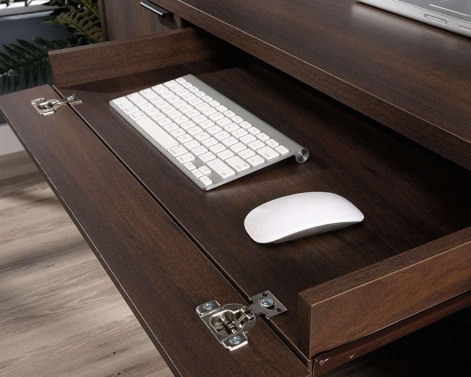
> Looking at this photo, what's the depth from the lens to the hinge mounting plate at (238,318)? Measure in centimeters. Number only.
76.5
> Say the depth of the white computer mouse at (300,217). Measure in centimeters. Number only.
83.8
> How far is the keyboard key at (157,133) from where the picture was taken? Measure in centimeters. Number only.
101.9
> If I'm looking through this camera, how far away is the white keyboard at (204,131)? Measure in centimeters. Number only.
101.2
